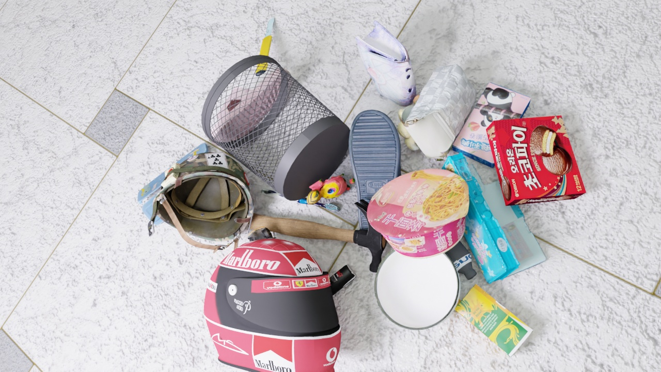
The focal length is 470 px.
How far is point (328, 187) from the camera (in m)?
0.943
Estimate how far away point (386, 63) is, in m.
0.932
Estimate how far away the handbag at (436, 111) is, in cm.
93.6
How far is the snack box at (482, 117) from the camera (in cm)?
92.9
